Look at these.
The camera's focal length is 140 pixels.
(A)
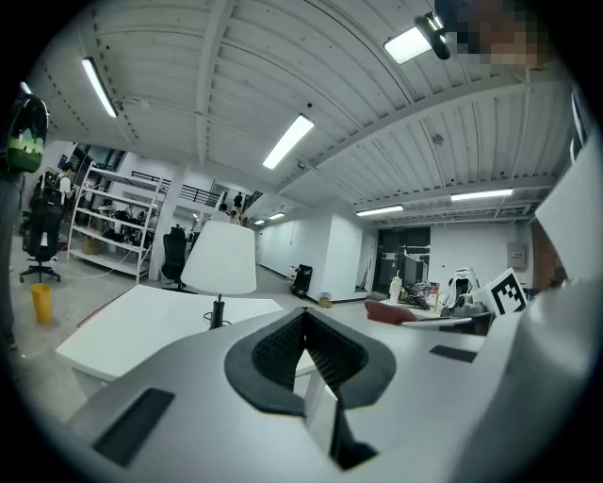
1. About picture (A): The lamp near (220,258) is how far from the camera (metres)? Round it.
0.3 m
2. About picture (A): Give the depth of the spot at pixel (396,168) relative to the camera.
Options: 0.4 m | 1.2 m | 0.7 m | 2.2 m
2.2 m
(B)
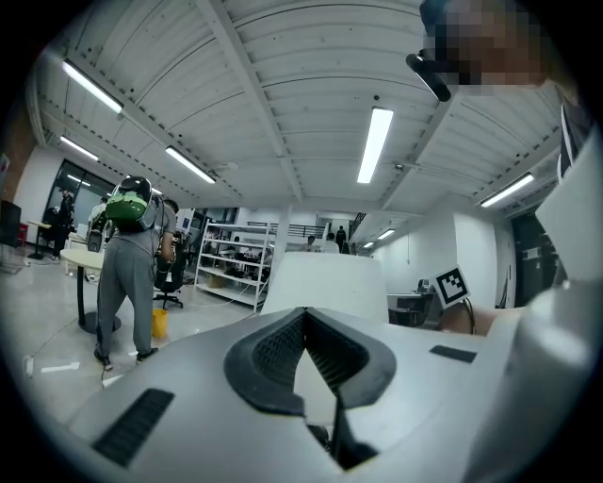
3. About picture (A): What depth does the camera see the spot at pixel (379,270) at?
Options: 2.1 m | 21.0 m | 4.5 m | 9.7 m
4.5 m
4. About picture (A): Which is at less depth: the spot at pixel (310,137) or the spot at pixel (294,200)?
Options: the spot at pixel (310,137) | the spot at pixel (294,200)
the spot at pixel (310,137)
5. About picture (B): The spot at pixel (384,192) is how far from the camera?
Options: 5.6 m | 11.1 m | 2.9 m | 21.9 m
2.9 m
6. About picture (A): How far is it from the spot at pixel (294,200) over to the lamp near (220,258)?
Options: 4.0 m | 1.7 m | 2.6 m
4.0 m
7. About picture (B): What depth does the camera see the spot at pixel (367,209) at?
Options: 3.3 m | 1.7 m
3.3 m
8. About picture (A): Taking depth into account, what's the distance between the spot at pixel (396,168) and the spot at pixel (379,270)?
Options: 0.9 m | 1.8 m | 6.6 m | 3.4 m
3.4 m
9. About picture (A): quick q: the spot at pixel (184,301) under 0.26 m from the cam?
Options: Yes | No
No
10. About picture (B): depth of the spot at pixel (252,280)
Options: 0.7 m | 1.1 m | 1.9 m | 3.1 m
3.1 m
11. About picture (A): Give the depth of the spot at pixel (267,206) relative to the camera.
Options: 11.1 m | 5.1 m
5.1 m
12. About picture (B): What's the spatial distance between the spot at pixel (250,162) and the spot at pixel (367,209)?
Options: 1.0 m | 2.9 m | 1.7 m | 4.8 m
2.9 m
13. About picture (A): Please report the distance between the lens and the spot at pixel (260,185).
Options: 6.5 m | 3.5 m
3.5 m
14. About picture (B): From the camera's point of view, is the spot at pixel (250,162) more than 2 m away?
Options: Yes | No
Yes
